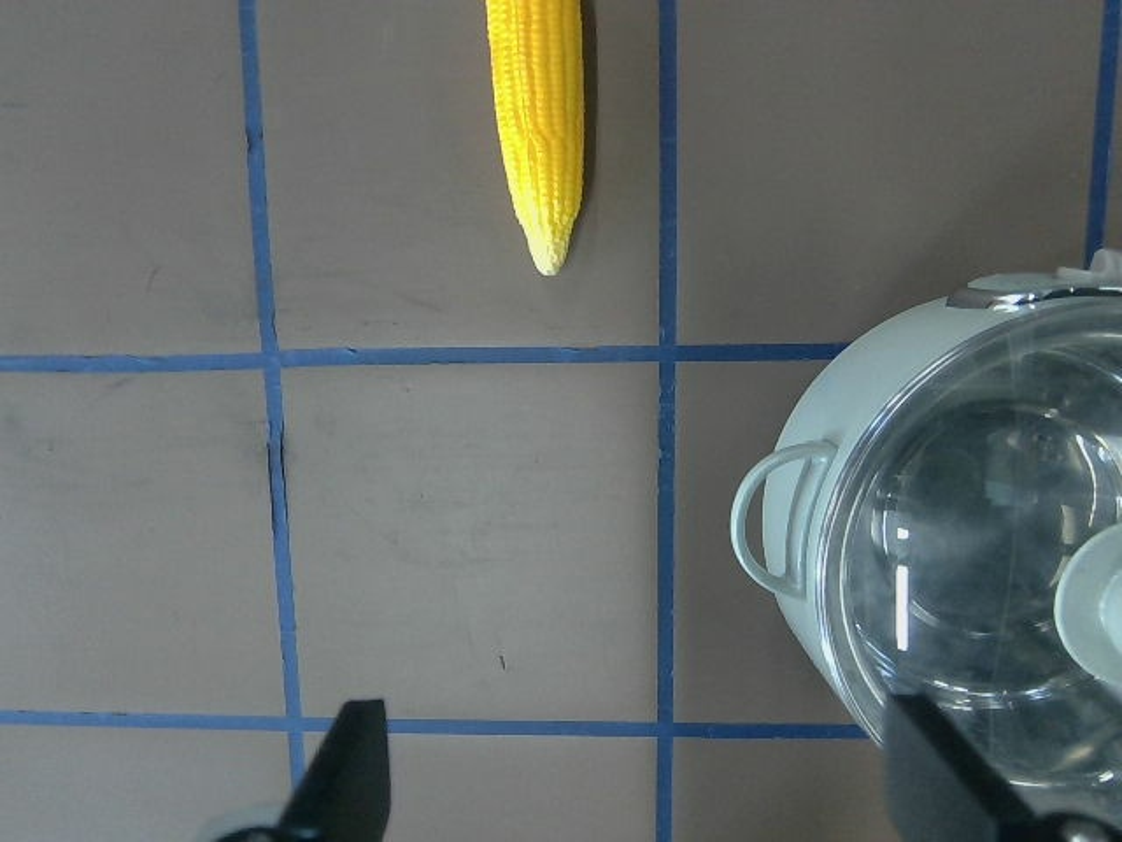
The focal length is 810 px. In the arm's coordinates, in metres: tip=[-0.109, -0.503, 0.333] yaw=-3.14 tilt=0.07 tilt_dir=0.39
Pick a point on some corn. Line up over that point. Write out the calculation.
Corn: pixel (539, 123)
Spot straight below the gripper: (622, 446)
Gap right in the image ≈ -0.045 m
Gap up in the image ≈ 0.180 m
Image right, in the arm's axes = (cos(yaw), sin(yaw)) = (cos(-3.14), sin(-3.14)) = (-1.000, -0.002)
Image up, in the arm's axes = (-sin(yaw), cos(yaw)) = (0.002, -1.000)
Move = gap right × image right + gap up × image up = -0.045 × (-1.000, -0.002) + 0.180 × (0.002, -1.000) = (0.045, -0.180) m
Target = tip + move = (-0.109, -0.503) + (0.045, -0.180) = (-0.064, -0.683) m
Length of the move = √(0.045² + (-0.180)²) = 0.186 m
Already lined up (within 0.02 m)? 0.186 ≥ 0.02, so no
